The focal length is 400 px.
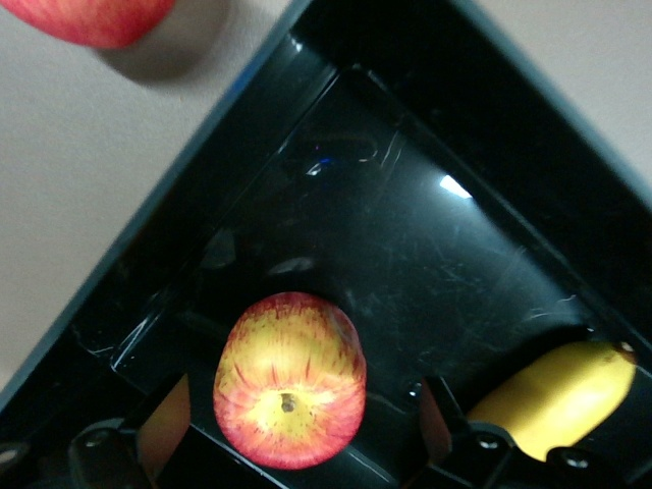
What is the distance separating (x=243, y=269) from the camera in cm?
21.6

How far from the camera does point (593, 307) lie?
8.74 inches

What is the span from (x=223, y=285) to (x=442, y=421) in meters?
0.139

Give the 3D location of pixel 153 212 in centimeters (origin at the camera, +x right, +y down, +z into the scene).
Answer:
(-4.9, -1.0, 11.0)

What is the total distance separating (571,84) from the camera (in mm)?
192

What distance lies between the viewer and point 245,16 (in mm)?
185

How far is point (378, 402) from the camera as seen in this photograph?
238 mm

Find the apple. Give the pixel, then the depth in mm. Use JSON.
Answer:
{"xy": [289, 391], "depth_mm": 160}

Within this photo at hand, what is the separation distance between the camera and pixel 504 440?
0.105 metres

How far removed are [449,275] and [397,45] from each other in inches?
4.78

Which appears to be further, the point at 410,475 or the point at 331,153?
the point at 410,475

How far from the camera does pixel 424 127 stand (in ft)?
0.645

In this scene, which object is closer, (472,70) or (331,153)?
(472,70)

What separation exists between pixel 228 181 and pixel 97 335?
3.35 inches

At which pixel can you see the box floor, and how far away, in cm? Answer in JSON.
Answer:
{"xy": [406, 234], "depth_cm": 21.1}

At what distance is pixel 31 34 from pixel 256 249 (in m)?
0.148

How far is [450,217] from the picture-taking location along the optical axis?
0.209 m

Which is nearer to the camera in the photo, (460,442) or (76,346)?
(460,442)

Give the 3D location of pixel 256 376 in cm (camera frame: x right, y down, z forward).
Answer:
(-2.9, 5.1, 15.8)
